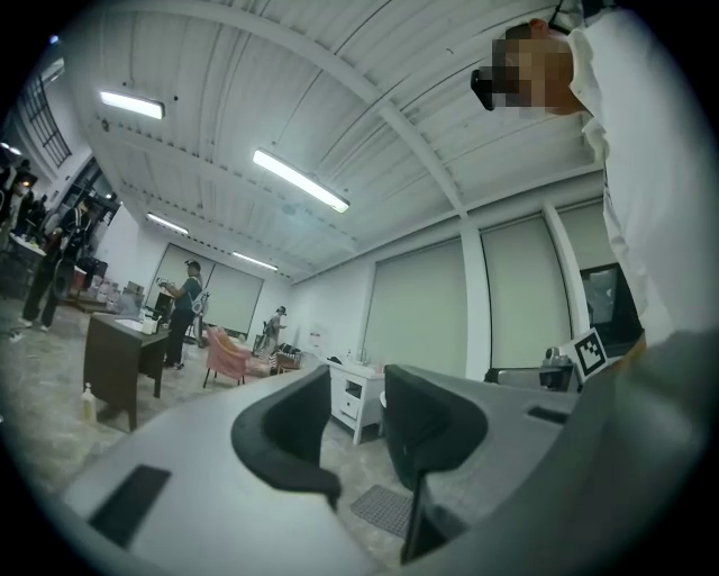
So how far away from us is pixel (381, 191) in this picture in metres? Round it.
2.0 meters
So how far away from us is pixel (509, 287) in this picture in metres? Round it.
1.4 meters
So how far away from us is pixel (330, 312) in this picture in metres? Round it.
3.6 meters
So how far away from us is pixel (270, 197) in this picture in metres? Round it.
2.3 meters
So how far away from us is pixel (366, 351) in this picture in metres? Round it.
2.6 meters
